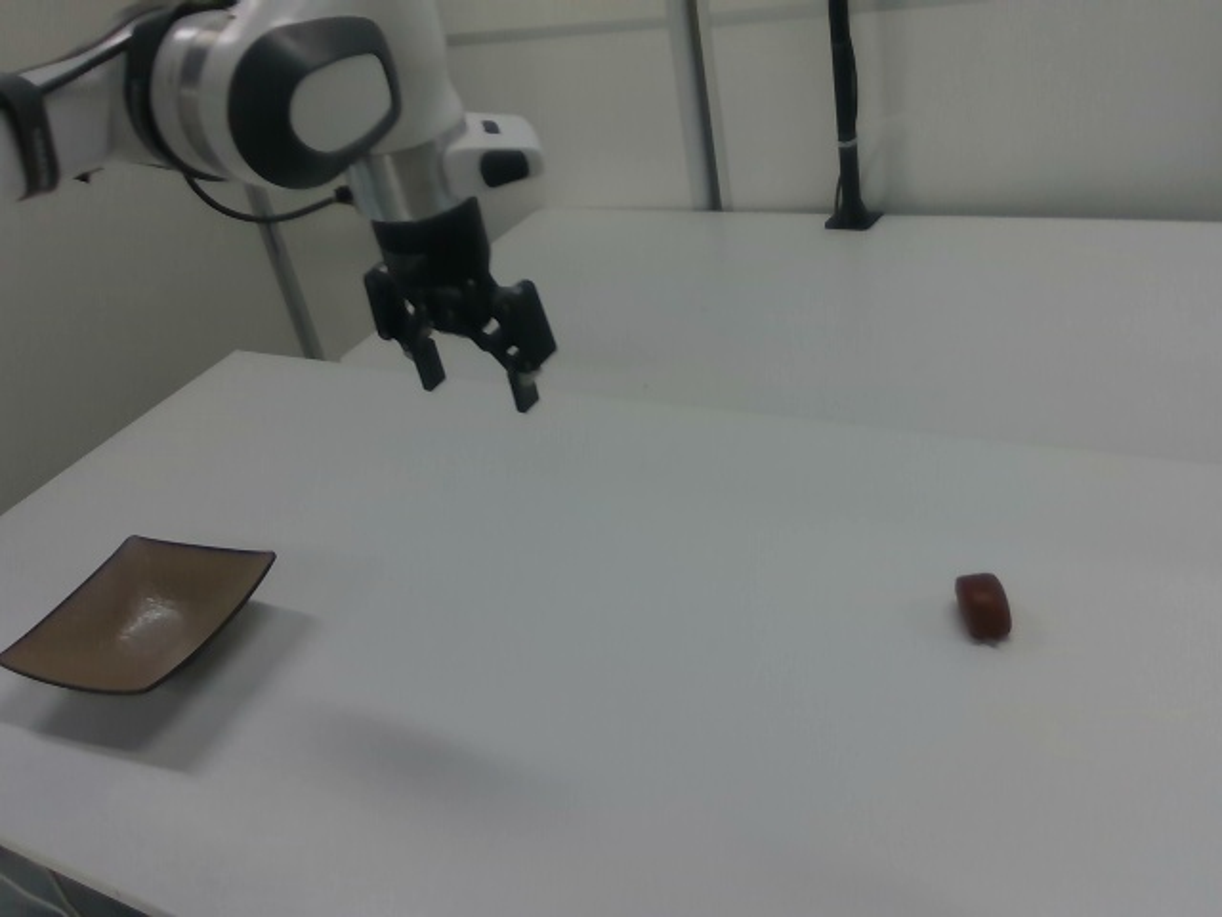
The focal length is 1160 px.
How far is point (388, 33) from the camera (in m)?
0.684
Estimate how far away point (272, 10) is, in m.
0.641
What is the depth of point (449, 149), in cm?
73.8
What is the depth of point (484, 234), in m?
0.803
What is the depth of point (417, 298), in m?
0.842
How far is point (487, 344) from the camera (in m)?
0.823
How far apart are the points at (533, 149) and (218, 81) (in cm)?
20.7
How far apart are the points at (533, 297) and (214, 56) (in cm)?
26.0
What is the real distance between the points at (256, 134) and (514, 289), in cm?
21.7
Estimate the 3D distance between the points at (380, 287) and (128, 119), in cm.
21.9
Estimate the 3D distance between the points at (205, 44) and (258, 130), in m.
0.062
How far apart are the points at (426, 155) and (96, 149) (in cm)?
19.3
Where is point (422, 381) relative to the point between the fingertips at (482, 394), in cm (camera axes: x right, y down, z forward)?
-4.7, -1.1, 1.0
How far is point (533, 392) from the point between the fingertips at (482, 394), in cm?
5.8
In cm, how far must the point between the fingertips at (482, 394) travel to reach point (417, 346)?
6.1
